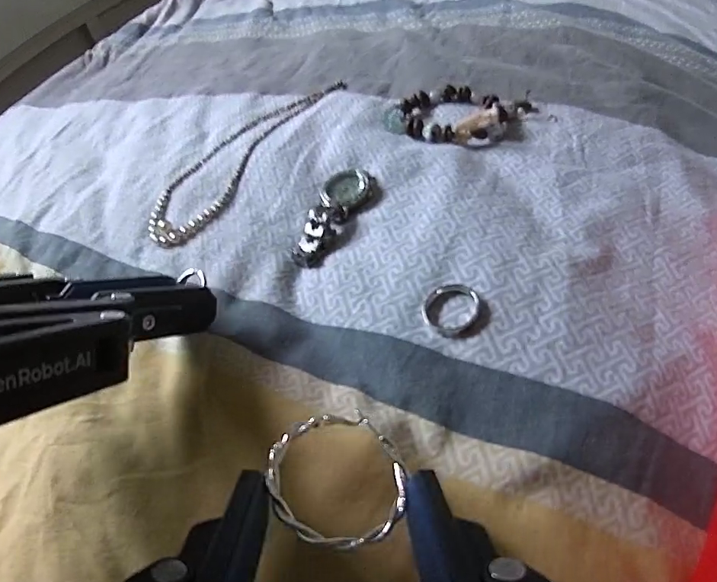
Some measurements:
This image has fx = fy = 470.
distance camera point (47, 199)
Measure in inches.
12.6 inches
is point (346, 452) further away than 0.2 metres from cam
No
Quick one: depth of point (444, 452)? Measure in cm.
13.3 centimetres
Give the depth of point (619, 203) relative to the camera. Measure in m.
0.190 metres
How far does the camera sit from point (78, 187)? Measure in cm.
31.8 centimetres
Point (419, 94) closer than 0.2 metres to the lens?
No
